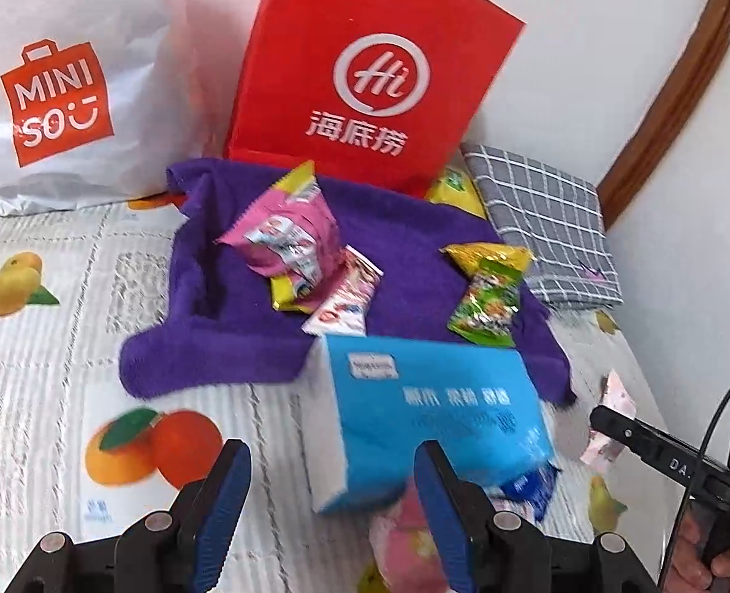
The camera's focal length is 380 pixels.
(1) Is the surface at 192,478 set back farther from the camera than the surface at 369,206? (Y/N)
Solution: N
(2) I'd like the distance from the camera to the surface at 448,408. (Unit: millimeters)
Solution: 196 mm
(3) From where this photo was taken, how far away is the surface at 256,251? (Unit: millimeters)
Solution: 226 mm
(4) Give me the range from the camera to the surface at 457,227. (Unit: millimeters)
Solution: 430 mm
(5) Give me the depth of the surface at 304,187. (Unit: millimeters)
Solution: 260 mm
(6) What distance separates the surface at 483,93 from the camera? (Unit: millimeters)
Solution: 330 mm
